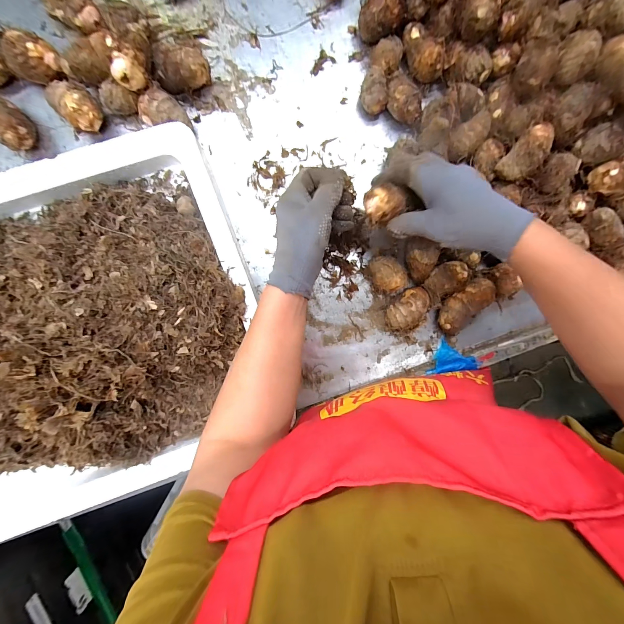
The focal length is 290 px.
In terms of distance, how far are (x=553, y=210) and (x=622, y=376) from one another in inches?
9.51

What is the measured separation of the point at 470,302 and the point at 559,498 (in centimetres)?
26.4

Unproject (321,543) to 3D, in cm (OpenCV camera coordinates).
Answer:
(0.5, 12.5, 15.8)

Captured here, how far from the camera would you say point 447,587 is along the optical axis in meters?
0.143

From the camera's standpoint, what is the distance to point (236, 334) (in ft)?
1.157

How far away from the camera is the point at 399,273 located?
1.247 feet

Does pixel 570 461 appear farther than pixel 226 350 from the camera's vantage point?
No

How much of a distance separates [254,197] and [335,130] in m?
0.144

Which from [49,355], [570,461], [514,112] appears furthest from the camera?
[514,112]

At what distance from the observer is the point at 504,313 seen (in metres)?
0.430

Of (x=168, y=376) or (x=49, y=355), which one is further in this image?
(x=168, y=376)

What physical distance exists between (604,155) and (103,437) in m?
0.685

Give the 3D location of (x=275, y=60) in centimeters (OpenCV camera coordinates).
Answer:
(-4.8, -33.1, 38.6)

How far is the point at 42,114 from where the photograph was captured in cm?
36.7

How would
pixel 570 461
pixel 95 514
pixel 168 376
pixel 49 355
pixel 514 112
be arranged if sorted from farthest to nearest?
pixel 95 514 → pixel 514 112 → pixel 168 376 → pixel 49 355 → pixel 570 461

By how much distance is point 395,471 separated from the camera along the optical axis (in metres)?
0.171

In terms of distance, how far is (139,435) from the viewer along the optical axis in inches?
13.62

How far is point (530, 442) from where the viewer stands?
7.81 inches

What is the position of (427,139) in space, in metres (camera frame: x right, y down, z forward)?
(0.147, -0.219, 0.372)

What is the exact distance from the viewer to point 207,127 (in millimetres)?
383

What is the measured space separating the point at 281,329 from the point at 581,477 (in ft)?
0.794

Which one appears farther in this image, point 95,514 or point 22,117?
point 95,514

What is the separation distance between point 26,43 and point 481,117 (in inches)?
20.89
